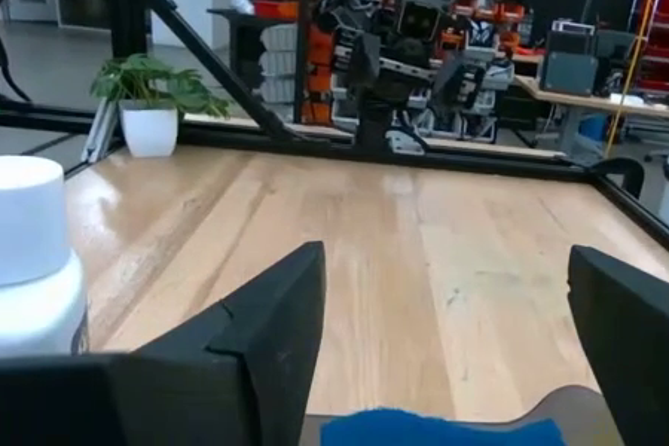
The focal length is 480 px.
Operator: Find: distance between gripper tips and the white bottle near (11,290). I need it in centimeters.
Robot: My estimate: 11.7cm.
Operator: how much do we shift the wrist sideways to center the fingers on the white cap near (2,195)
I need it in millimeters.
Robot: From here, 110mm left.
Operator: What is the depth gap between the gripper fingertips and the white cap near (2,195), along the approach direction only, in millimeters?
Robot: About 13mm along the axis.
